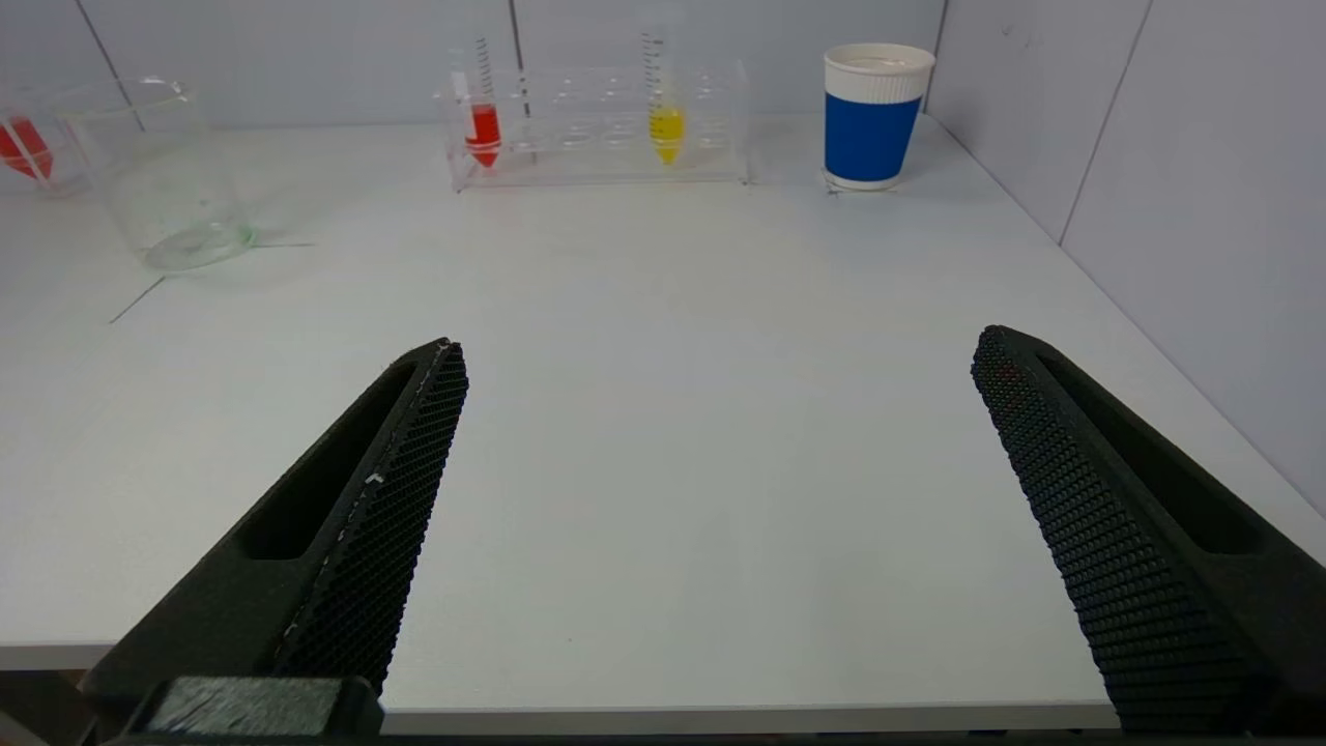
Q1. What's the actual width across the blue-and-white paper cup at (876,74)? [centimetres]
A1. 6 cm

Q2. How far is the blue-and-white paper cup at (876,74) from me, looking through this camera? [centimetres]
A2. 45 cm

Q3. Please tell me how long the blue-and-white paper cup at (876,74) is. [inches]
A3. 4 in

